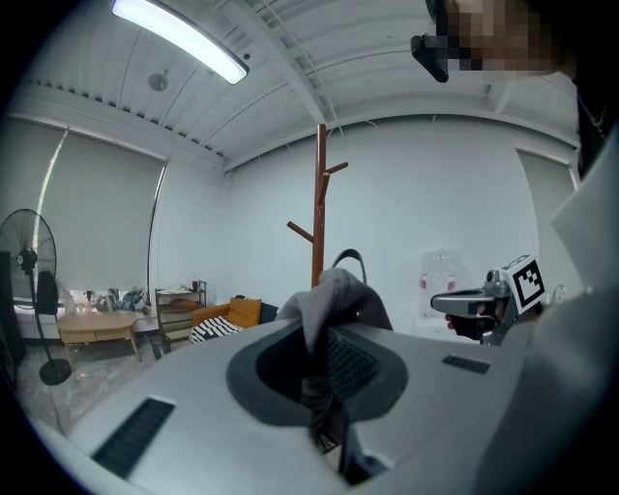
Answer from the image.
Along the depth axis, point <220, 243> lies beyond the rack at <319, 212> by 174cm.
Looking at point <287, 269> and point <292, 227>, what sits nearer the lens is point <292, 227>.
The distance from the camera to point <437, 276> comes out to 80cm.
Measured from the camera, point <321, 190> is 37cm away.
